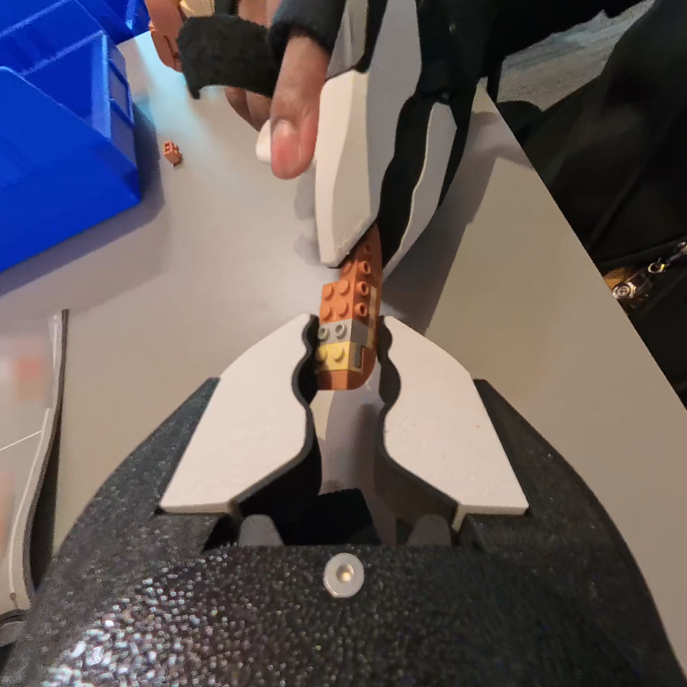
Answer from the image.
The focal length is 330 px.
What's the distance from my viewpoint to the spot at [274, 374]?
9.4 centimeters
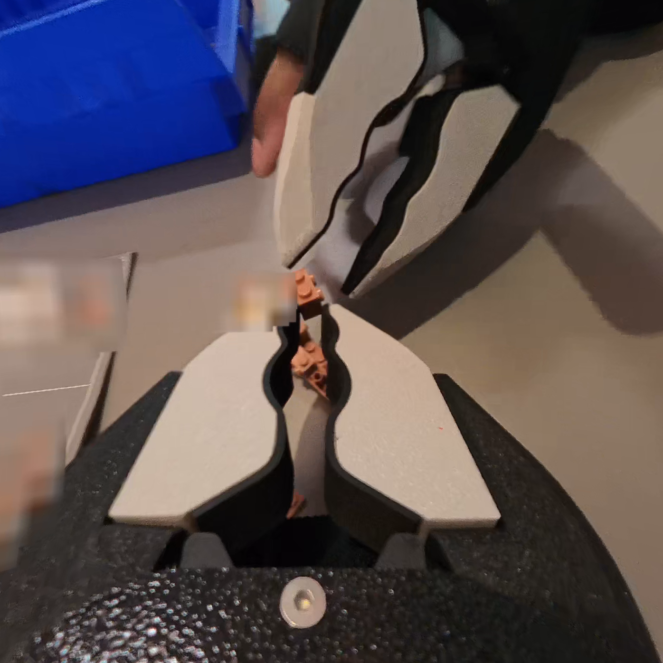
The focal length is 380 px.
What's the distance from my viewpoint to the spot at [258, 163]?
15.5 centimeters
